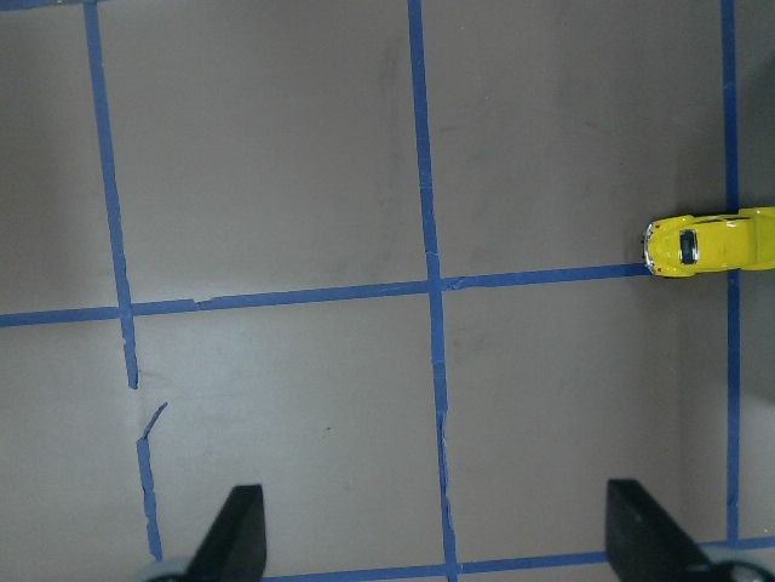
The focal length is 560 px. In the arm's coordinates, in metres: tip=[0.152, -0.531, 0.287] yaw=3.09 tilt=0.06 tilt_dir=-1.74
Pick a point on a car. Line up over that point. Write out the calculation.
Car: pixel (687, 245)
Where the gripper would land: (403, 345)
Error right in the picture ≈ 0.211 m
Error up in the picture ≈ 0.074 m
Picture right, in the arm's axes = (cos(yaw), sin(yaw)) = (cos(3.09), sin(3.09)) = (-0.999, 0.052)
Picture up, in the arm's axes = (-sin(yaw), cos(yaw)) = (-0.052, -0.999)
Move = error right * picture right + error up * picture up = 0.211 * (-0.999, 0.052) + 0.074 * (-0.052, -0.999) = (-0.215, -0.063) m
New position = tip + move = (0.152, -0.531) + (-0.215, -0.063) = (-0.063, -0.594) m
Distance to move = sqrt((-0.215)^2 + (-0.063)^2) = 0.224 m
Lined up before the move (within 0.02 m)? 0.224 >= 0.02, so no
